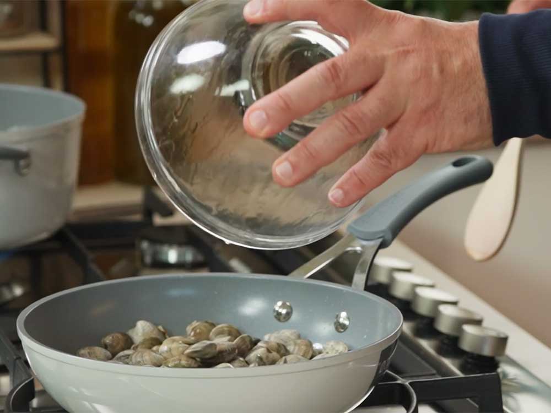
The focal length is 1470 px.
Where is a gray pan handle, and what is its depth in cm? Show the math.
Location: (418, 199)
Endpoints: (354, 235), (486, 159)
Size in pixels = sqrt((486 - 354)**2 + (235 - 159)**2) = 152 px
Physical size ~ 12.2 cm
Distance = focal length * physical size / size in pixels = 1470 * 12.2 / 152 = 118.0 cm
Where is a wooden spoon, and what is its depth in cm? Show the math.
Location: (495, 205)
Endpoints: (476, 260), (518, 137)
Size in pixels = sqrt((518 - 476)**2 + (260 - 137)**2) = 130 px
Physical size ~ 11.4 cm
Distance = focal length * physical size / size in pixels = 1470 * 11.4 / 130 = 128.9 cm
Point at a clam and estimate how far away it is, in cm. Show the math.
Location: (181, 362)
Endpoints: (161, 364), (199, 362)
Size in pixels = sqrt((199 - 161)**2 + (364 - 362)**2) = 38 px
Physical size ~ 2.5 cm
Distance = focal length * physical size / size in pixels = 1470 * 2.5 / 38 = 96.7 cm
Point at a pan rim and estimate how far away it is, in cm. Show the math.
Location: (206, 371)
Endpoints: (21, 338), (399, 336)
Size in pixels = sqrt((399 - 21)**2 + (338 - 336)**2) = 378 px
Physical size ~ 22.8 cm
Distance = focal length * physical size / size in pixels = 1470 * 22.8 / 378 = 88.7 cm
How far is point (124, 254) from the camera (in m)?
1.401
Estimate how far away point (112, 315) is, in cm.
104.5
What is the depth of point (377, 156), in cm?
96.8
